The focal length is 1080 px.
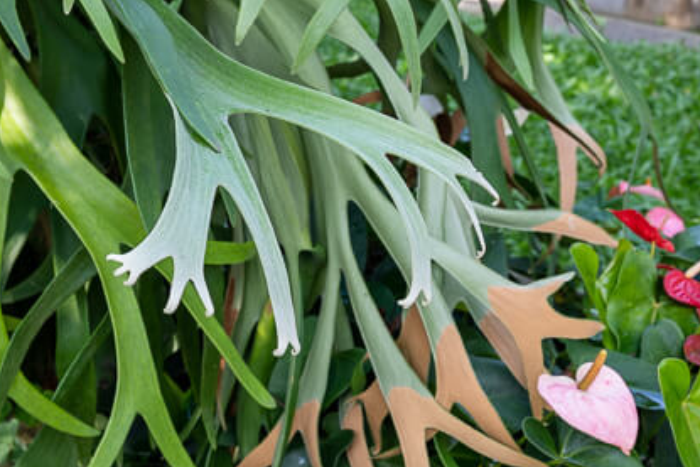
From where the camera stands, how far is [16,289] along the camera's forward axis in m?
1.07

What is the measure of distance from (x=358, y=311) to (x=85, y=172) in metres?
0.29

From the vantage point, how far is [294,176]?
108 centimetres

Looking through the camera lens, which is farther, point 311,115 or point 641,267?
point 641,267

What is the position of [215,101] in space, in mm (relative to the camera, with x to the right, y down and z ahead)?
(-108, -105, 854)

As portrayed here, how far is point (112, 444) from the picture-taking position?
35.8 inches

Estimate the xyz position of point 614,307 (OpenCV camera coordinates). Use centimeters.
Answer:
(26, 7, 111)

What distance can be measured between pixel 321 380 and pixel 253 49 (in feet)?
1.09

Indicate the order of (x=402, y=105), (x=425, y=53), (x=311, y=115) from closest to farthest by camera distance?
1. (x=311, y=115)
2. (x=402, y=105)
3. (x=425, y=53)

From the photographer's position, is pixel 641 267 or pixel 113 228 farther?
pixel 641 267

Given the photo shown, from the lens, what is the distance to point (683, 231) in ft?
4.52

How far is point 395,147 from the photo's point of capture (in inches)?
32.5

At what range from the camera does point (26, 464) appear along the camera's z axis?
111 cm

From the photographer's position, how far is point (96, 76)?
103 cm

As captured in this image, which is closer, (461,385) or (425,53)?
(461,385)

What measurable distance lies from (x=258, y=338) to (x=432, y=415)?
0.20 meters

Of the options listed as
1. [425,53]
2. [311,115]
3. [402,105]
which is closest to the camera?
[311,115]

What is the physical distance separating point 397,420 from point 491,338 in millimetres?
127

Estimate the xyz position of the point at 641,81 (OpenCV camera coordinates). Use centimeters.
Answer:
(89, -47, 341)

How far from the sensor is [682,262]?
1.38 metres

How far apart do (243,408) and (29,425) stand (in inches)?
14.5

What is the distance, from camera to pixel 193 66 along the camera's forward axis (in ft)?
2.86

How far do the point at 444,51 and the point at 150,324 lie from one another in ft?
1.57
